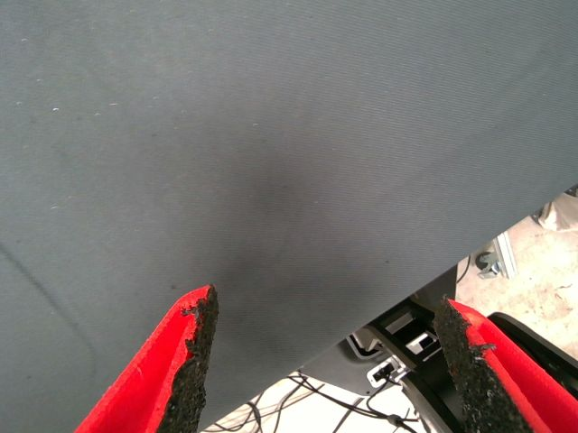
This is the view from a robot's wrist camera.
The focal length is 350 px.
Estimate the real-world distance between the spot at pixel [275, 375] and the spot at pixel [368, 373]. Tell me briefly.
Around 29.9 in, point to point.
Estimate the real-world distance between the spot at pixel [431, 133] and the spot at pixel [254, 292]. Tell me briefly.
Around 4.9 in, point to point.
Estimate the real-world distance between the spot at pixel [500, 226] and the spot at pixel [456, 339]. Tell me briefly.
Around 6.0 in, point to point.
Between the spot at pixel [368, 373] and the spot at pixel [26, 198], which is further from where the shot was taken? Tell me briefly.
The farther one is the spot at pixel [368, 373].
